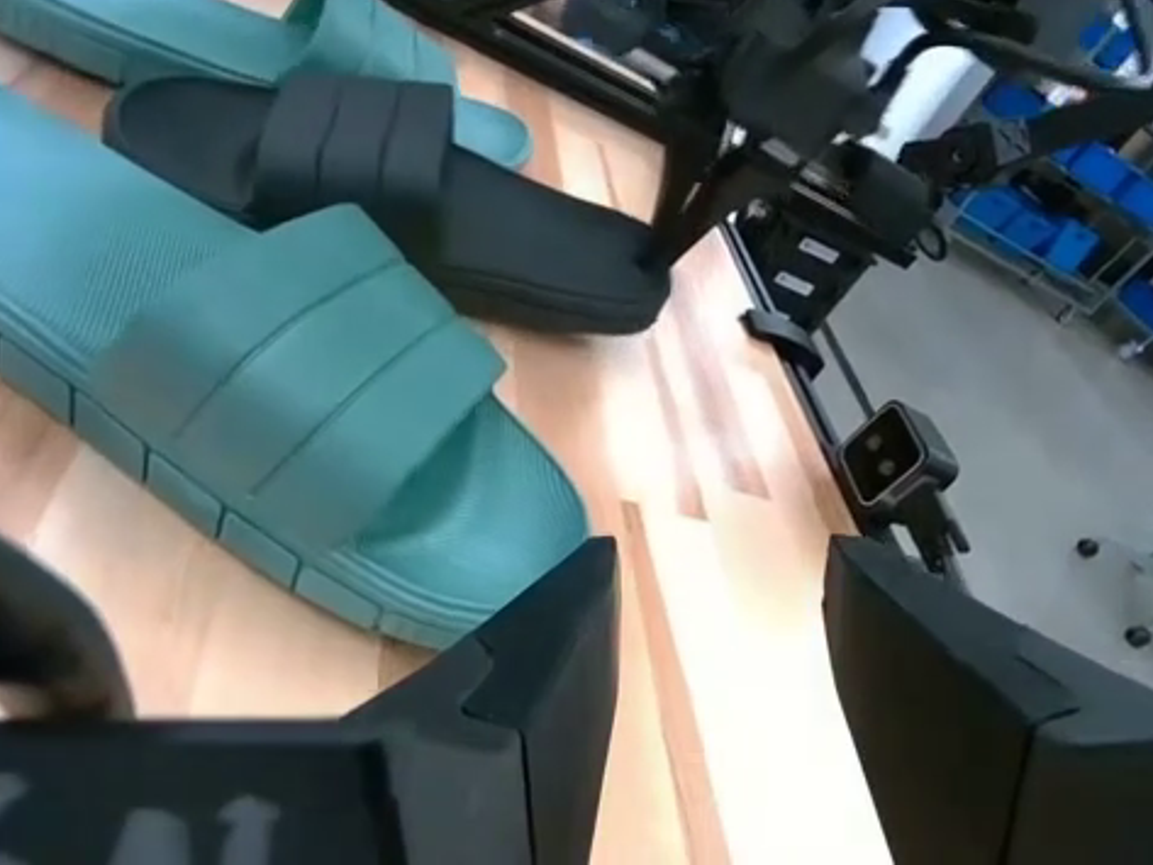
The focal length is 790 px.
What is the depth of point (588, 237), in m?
0.401
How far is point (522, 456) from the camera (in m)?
0.266
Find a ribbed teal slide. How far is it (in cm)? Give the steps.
Position in the image: (257, 361)
Opposite edges: (111, 458), (282, 224)
Size in pixels = sqrt((282 - 111)**2 + (458 - 224)**2) = 290 px
Real size ~ 7.8 cm
Distance = focal length * real size / size in pixels = 790 * 7.8 / 290 = 21.2 cm
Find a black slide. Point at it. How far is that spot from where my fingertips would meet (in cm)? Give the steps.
Where the fingertips would meet: pixel (730, 571), depth ~ 11.0 cm
Black slide: pixel (322, 142), depth ~ 29.7 cm
Forward = object depth - fingertip depth = 29.7 - 11.0 = 18.7 cm
Right of the fingertips ~ -13.7 cm
Down from the fingertips ~ -12.9 cm
Distance = sqrt(forward**2 + right**2 + down**2) = sqrt(18.7**2 + (-13.7)**2 + (-12.9)**2) = 26.5 cm
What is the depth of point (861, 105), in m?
0.310
